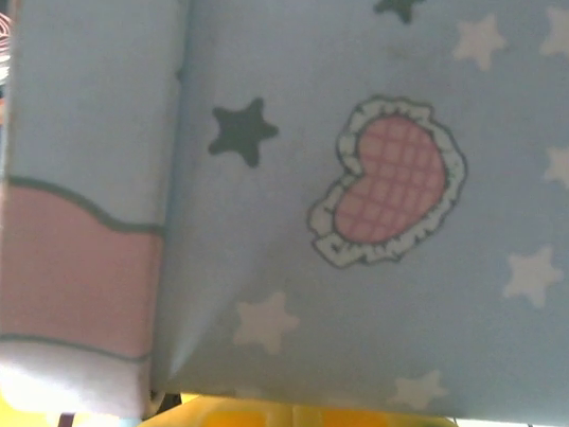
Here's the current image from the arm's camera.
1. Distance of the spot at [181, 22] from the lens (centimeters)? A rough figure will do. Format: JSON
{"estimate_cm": 5}
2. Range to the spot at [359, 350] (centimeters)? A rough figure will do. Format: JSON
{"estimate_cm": 6}
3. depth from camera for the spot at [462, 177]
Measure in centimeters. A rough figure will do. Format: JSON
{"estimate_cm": 5}
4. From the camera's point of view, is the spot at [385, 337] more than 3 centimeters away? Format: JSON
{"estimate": true}
